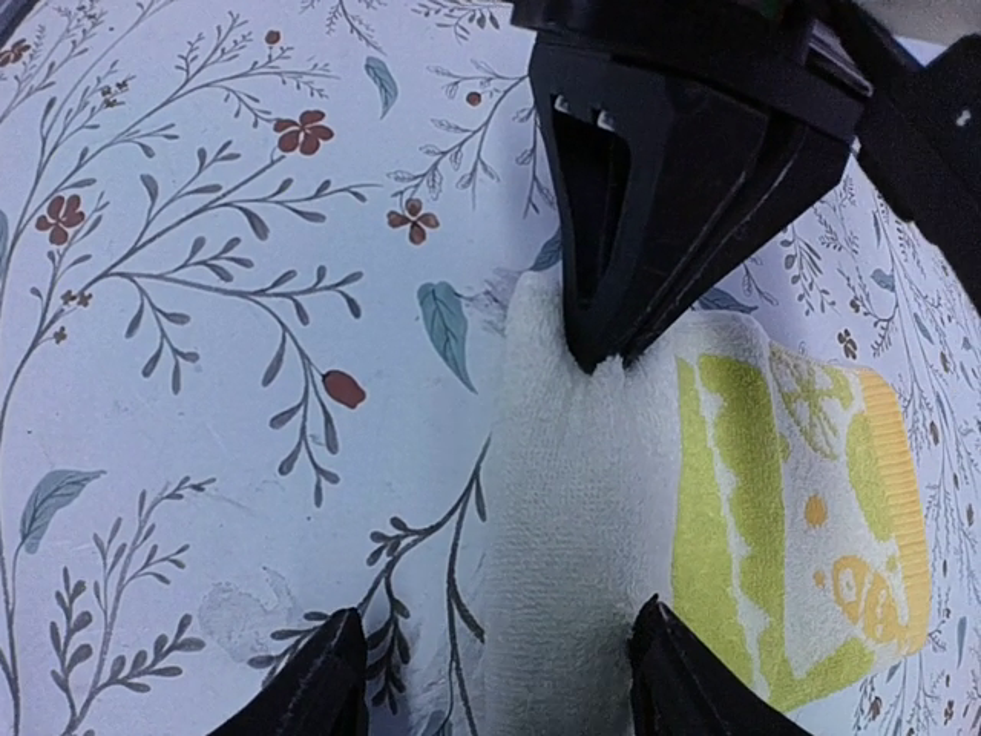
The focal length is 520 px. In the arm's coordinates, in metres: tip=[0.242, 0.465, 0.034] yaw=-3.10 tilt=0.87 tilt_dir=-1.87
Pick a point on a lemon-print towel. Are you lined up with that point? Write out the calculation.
Lemon-print towel: pixel (727, 476)
Going straight down, the gripper lands at: (482, 626)
Offset right in the image ≈ 0.074 m
Offset up in the image ≈ 0.034 m
Image right, in the arm's axes = (cos(yaw), sin(yaw)) = (cos(-3.10), sin(-3.10)) = (-0.999, -0.042)
Image up, in the arm's axes = (-sin(yaw), cos(yaw)) = (0.042, -0.999)
Move = offset right * image right + offset up * image up = 0.074 * (-0.999, -0.042) + 0.034 * (0.042, -0.999) = (-0.072, -0.037) m
Target = tip + move = (0.242, 0.465) + (-0.072, -0.037) = (0.170, 0.428) m
Distance to move = sqrt((-0.072)^2 + (-0.037)^2) = 0.081 m
Lined up (within 0.02 m)? 0.081 >= 0.02, so no
